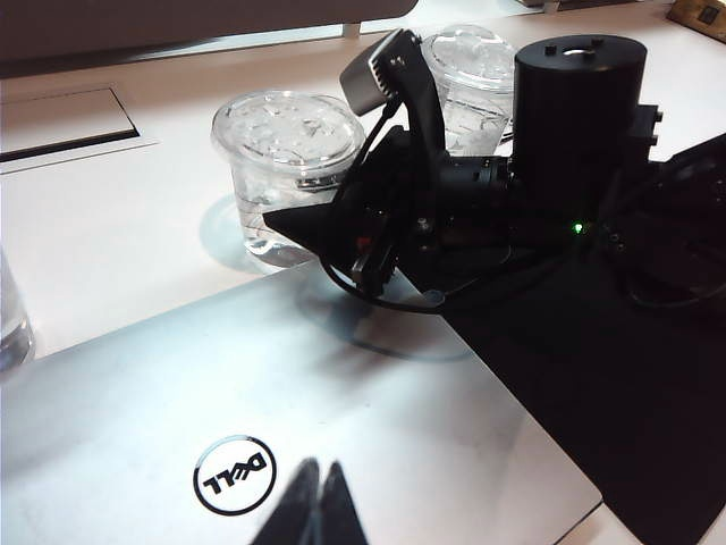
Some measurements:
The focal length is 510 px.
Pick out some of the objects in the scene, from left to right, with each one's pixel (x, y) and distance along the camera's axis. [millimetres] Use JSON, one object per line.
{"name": "clear plastic cup", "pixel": [17, 336], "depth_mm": 291}
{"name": "silver dell laptop", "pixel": [191, 425], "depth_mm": 273}
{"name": "clear plastic cup", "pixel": [283, 149], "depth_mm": 309}
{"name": "clear plastic cup", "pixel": [471, 66], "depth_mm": 392}
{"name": "black mat", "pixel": [636, 396], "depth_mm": 347}

